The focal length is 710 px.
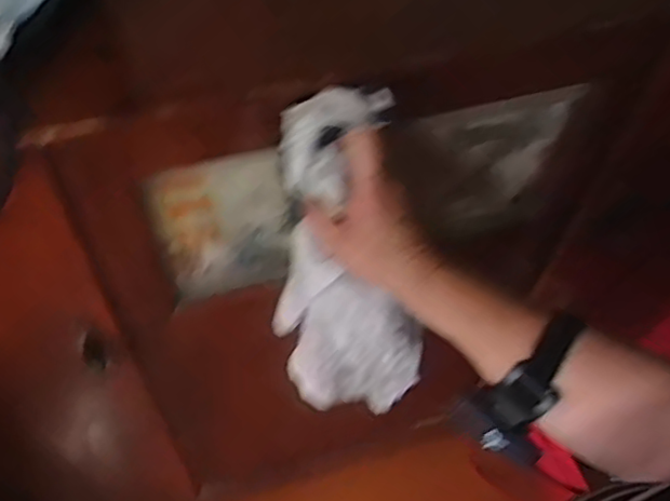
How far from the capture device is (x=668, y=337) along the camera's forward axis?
1.383 metres

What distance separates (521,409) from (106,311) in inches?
15.60

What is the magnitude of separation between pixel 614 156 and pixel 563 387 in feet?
3.161

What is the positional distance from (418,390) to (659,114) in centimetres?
68.7

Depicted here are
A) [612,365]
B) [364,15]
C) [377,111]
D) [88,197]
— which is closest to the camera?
[612,365]

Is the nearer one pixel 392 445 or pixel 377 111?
pixel 377 111

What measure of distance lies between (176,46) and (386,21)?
33.3 centimetres

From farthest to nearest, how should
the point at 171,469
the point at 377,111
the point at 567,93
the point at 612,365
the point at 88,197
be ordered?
the point at 171,469 > the point at 567,93 > the point at 88,197 > the point at 377,111 > the point at 612,365

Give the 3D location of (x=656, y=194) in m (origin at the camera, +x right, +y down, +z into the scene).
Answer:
(0.634, -0.110, 1.403)

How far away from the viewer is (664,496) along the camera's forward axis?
365 millimetres

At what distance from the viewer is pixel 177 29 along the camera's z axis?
1.016 m

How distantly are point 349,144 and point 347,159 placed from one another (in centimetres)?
1.2

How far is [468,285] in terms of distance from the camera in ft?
1.687

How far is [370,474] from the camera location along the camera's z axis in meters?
1.498

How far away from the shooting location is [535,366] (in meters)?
0.491

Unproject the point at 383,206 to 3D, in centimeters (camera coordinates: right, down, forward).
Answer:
(3.5, -3.2, 51.7)

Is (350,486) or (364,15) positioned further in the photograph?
(350,486)

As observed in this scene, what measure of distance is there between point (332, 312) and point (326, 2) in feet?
1.562

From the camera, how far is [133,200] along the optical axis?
0.591 m

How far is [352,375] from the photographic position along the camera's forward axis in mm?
658

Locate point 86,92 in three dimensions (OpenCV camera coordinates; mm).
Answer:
(-165, -105, 473)

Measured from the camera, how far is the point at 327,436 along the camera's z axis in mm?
1461

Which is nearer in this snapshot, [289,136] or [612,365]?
[612,365]
